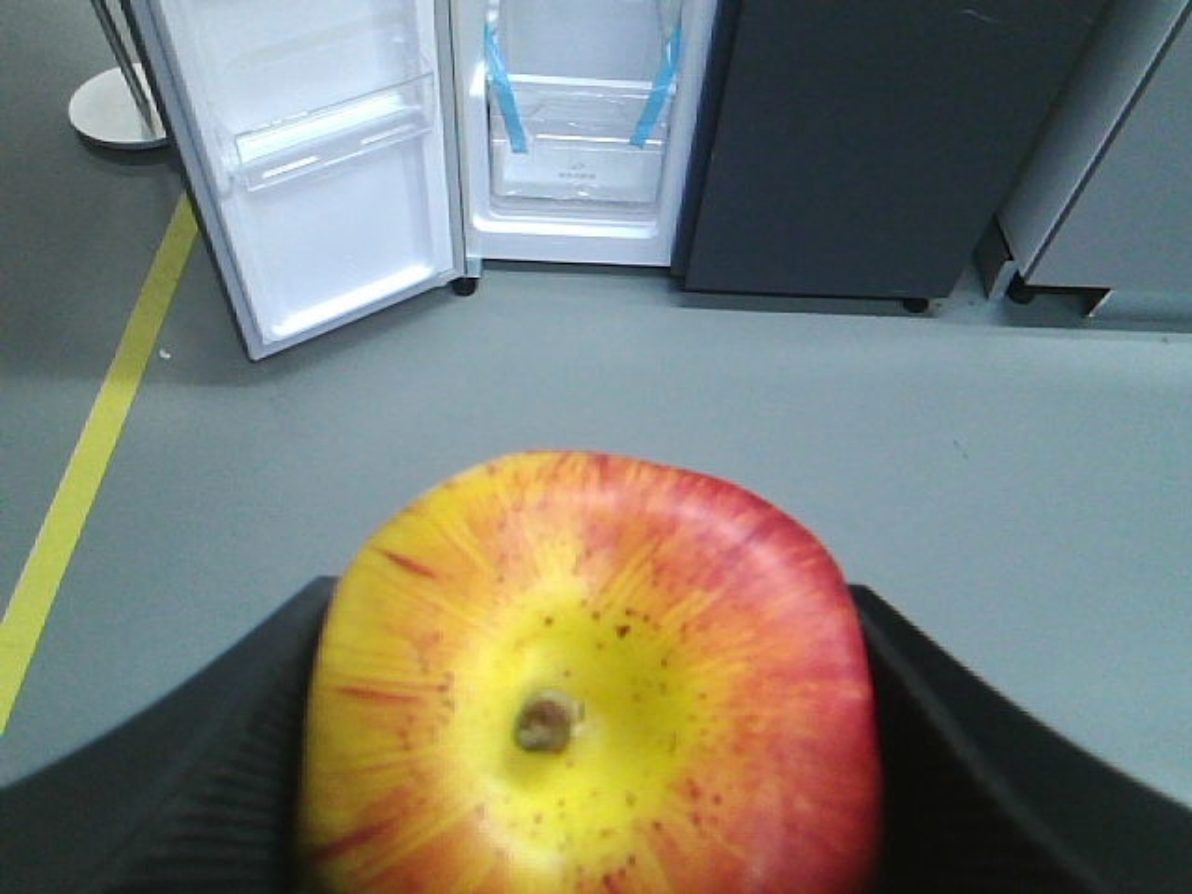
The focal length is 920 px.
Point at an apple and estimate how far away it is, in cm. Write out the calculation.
Location: (589, 680)
Edges: (315, 672), (866, 672)
Size in the image = 866 − 315 = 551 px
Real size ≈ 5.8 cm
Distance from the camera = focal length × real size ÷ size in the image = 920 × 5.8 ÷ 551 = 9.7 cm
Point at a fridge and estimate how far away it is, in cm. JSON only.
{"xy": [375, 148], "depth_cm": 122.2}
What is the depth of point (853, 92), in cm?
129.8
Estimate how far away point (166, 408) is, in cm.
142.3
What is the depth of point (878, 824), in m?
0.093
